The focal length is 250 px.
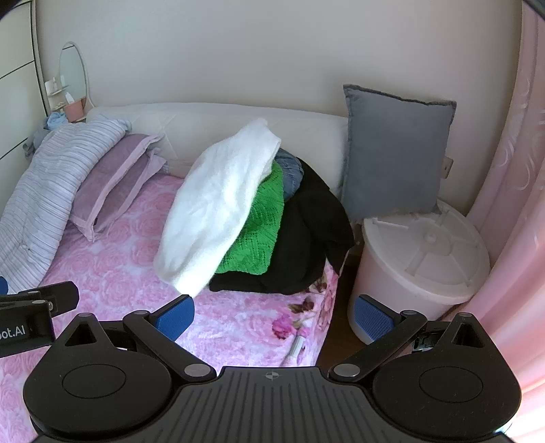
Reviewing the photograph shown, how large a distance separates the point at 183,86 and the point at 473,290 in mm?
1364

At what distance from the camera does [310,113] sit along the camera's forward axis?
30.58 inches

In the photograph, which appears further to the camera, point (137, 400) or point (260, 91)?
point (260, 91)

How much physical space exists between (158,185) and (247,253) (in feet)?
2.126

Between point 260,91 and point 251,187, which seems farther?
point 260,91

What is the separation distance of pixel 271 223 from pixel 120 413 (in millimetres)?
557

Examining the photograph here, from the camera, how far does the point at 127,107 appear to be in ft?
3.284

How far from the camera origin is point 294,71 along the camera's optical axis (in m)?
0.784

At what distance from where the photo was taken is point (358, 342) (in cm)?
96.0

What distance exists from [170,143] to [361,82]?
0.779 m

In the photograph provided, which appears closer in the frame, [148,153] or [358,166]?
[358,166]

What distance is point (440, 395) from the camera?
0.134 feet

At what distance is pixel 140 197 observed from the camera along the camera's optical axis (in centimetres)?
92.8

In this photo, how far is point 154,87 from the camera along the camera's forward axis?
0.994m

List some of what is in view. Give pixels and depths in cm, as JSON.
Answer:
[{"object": "white tub", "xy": [419, 269], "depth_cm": 66.9}]

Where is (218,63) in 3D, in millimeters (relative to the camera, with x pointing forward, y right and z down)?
(845, -221, -702)

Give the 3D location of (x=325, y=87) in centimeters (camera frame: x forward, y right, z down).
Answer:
(78.6, 18.7, -53.3)

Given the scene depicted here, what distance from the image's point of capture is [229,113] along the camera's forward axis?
0.836 m
